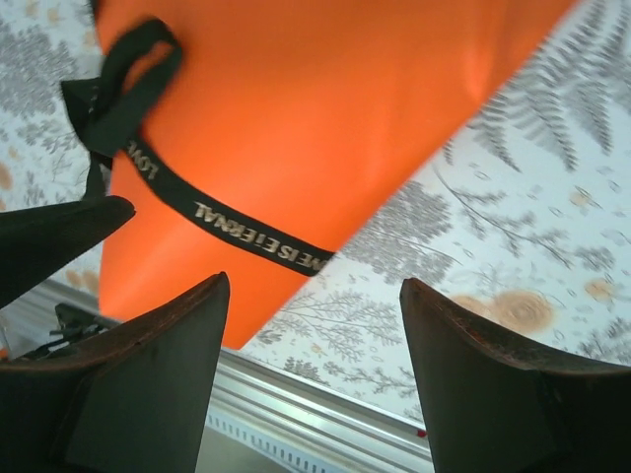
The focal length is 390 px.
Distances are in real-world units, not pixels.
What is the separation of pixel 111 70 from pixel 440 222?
25.7cm

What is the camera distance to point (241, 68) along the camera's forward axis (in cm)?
24.1

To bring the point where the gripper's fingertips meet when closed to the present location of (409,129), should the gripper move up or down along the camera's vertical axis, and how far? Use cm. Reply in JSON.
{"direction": "up", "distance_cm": 8.3}

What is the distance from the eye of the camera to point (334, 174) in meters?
0.26

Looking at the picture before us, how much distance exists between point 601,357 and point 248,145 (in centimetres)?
29.1

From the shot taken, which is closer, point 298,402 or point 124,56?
point 124,56

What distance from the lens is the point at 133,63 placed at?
26.5 centimetres

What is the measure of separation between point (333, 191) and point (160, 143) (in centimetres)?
12.7

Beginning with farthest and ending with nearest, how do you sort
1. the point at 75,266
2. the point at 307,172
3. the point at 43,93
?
the point at 75,266, the point at 43,93, the point at 307,172

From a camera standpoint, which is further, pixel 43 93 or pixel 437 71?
pixel 43 93

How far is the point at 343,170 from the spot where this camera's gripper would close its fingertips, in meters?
0.12

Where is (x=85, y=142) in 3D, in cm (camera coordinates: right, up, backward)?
(-17.9, 7.2, -29.7)

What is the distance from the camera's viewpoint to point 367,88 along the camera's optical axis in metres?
0.23

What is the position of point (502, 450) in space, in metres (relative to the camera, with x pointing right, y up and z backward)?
(0.034, -0.039, -0.070)

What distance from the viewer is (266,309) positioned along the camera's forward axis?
1.134 ft

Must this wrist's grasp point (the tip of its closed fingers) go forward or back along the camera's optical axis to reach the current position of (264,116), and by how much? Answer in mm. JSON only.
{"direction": "forward", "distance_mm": 95}

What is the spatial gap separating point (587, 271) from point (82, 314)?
0.60 metres

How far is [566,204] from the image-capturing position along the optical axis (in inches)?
9.73

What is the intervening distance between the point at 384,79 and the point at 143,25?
0.531ft

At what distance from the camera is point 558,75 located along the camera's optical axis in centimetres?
22.2

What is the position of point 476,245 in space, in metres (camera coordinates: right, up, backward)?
(0.116, -0.008, -0.282)

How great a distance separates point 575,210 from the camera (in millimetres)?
246

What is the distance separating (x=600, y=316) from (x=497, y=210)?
103mm

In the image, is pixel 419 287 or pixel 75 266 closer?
pixel 419 287

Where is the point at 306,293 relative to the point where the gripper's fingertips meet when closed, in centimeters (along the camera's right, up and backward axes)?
(-0.9, -3.6, -21.6)

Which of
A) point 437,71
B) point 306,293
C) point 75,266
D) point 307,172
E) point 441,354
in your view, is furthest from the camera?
point 75,266

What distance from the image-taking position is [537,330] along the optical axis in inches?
11.34
